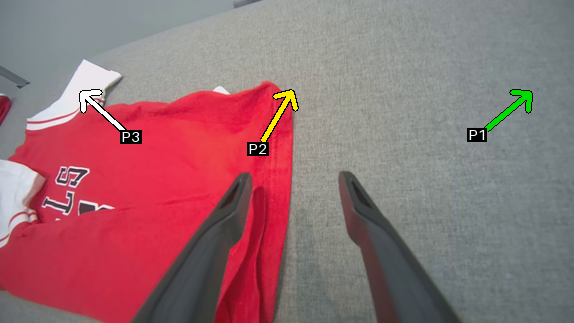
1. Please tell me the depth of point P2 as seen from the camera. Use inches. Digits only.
7.5
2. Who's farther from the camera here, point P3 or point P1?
point P3
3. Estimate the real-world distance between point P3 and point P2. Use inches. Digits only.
11.6
